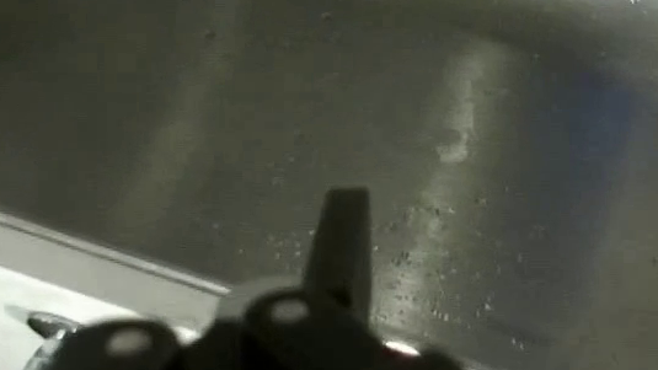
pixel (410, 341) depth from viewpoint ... 0.387 m
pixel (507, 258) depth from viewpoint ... 0.397 m
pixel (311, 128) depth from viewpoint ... 0.423 m
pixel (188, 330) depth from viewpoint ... 0.393 m
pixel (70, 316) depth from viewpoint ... 0.437 m
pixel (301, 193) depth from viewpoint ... 0.412 m
